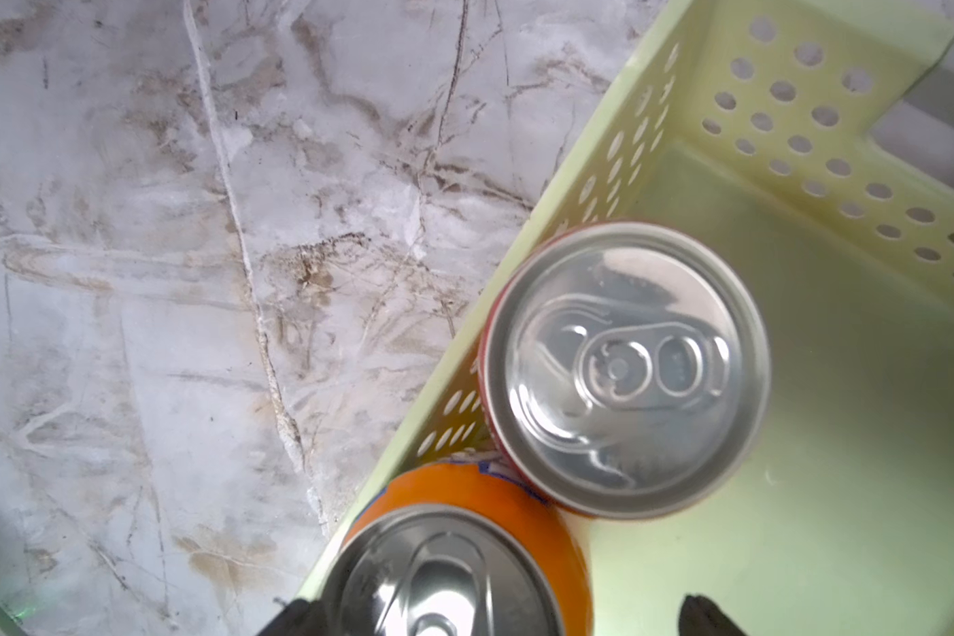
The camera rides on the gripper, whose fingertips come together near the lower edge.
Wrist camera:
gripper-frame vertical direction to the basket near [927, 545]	down
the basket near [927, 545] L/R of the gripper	right
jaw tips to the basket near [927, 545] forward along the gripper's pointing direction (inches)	2.7
